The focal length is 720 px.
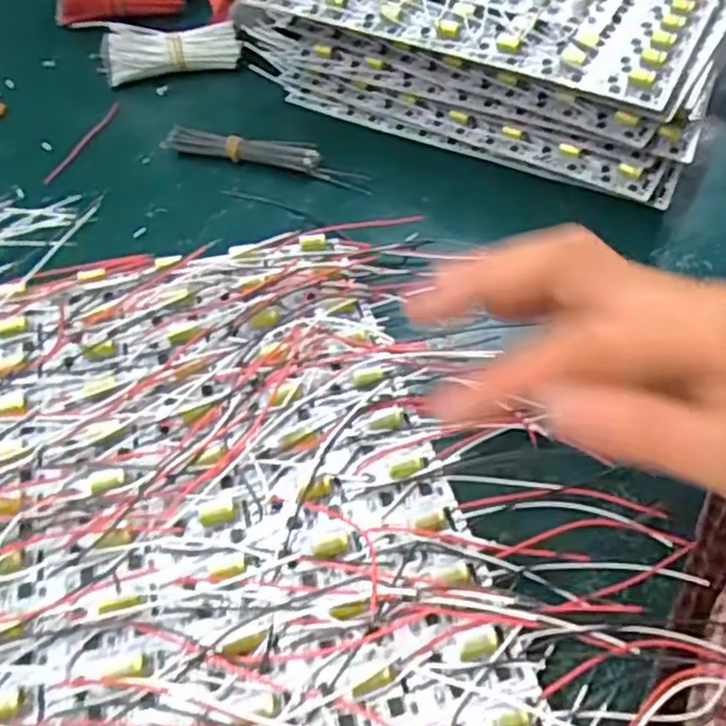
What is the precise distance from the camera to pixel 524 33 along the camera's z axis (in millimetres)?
374

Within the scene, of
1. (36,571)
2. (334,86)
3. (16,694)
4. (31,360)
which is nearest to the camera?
(16,694)

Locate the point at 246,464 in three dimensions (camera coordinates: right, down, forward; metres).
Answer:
(-0.043, 0.037, 0.266)

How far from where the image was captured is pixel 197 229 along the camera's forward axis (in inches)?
14.95

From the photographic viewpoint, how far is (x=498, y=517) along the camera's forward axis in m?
0.267

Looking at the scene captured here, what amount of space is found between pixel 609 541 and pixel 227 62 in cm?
39.6

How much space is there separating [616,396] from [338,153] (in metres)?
0.273

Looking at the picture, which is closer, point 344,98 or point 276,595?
point 276,595

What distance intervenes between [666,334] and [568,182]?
216 mm

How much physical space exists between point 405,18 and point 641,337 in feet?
0.884

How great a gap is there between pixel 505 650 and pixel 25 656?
0.149m

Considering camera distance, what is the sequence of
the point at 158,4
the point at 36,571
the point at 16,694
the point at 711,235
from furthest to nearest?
the point at 158,4 > the point at 711,235 > the point at 36,571 > the point at 16,694

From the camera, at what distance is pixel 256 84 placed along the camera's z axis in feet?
1.587

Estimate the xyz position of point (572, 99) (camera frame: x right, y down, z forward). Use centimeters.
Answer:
(11.3, -14.2, 38.0)

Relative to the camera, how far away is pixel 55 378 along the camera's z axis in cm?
29.5

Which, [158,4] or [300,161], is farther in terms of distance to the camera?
[158,4]

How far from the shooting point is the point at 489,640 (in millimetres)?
226

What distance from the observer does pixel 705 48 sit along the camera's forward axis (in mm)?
396

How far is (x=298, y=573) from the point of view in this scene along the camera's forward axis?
0.243 metres

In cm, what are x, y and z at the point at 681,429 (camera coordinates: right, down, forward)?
(9.0, 1.9, 20.3)

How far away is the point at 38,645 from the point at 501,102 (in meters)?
0.345

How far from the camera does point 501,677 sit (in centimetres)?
22.6

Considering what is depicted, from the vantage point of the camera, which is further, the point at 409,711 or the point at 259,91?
the point at 259,91
